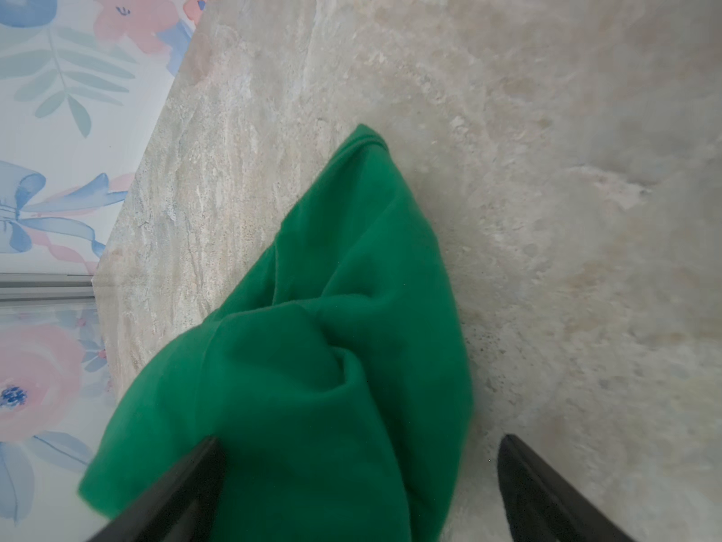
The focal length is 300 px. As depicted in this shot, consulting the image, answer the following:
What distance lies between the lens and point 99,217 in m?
0.42

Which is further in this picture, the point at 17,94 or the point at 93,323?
the point at 93,323

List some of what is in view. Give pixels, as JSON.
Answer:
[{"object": "cloth", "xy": [309, 351]}]

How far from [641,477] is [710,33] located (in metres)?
0.13

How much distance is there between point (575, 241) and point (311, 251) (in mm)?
110

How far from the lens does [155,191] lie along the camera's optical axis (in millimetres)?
326

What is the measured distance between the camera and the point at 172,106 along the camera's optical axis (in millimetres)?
307

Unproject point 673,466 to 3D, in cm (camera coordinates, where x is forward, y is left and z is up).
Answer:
(9.6, -10.1, -5.9)

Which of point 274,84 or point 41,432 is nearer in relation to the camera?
point 274,84

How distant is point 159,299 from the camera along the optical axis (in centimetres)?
31.7

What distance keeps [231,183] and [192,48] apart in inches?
5.75

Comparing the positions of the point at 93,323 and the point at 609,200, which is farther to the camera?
the point at 93,323

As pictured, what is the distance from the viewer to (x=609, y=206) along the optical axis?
0.353ft

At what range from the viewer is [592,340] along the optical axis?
0.358 feet

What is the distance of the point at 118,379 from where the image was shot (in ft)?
1.26

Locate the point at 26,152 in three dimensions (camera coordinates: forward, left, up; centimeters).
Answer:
(32.3, 35.3, 11.7)

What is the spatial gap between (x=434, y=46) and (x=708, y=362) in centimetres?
15.5

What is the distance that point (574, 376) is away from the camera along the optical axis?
11.2 centimetres
